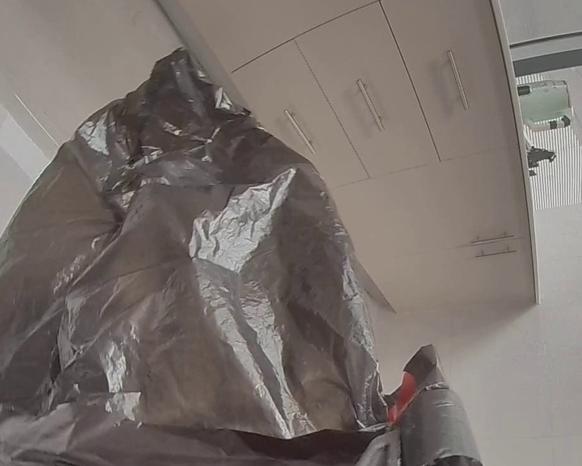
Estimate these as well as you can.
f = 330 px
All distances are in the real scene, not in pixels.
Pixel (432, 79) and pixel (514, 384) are 109.8 centimetres apart.
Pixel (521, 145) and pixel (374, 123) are 39.6 centimetres apart.
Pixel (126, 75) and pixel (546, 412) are 163.2 centimetres apart.
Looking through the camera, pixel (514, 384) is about 95.4 centimetres away.
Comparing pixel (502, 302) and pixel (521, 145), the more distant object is pixel (502, 302).
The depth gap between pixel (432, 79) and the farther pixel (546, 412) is 11.5 centimetres.
